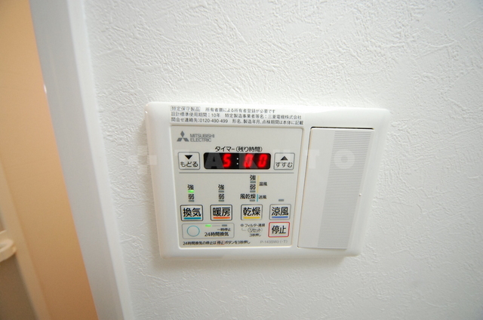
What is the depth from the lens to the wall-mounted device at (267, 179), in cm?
12.6
